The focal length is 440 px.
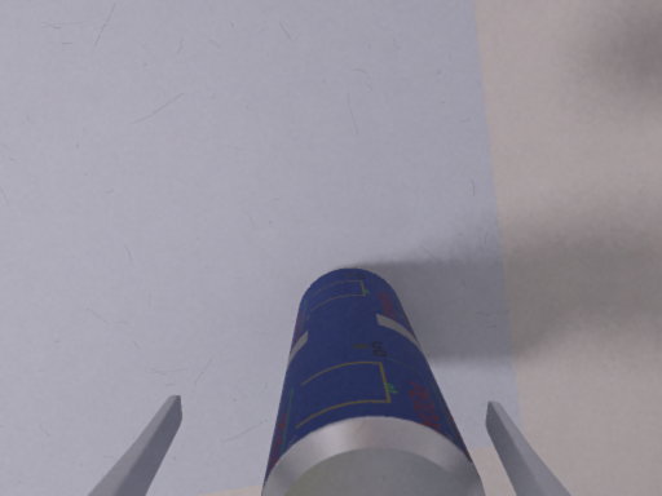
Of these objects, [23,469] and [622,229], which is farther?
[23,469]

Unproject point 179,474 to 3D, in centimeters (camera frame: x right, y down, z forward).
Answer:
(-8.6, 12.8, 25.0)

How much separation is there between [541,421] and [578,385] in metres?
0.028

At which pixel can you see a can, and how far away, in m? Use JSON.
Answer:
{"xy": [362, 402], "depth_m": 0.103}

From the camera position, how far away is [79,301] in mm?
227

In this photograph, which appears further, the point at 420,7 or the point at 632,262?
the point at 632,262

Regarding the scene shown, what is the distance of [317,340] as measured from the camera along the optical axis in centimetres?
14.5

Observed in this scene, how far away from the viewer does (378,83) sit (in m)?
0.204

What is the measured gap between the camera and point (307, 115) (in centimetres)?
20.7

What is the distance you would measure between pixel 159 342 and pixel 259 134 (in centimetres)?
12.0

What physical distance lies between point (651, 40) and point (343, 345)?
0.200 metres

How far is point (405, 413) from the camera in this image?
0.100 meters

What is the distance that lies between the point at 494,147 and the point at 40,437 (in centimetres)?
28.5

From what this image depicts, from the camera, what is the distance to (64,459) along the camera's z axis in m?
0.247

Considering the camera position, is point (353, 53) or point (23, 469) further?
point (23, 469)

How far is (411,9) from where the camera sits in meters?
0.197

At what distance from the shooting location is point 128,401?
240mm

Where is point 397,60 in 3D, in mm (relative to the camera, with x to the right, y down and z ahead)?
(30, -86, 202)
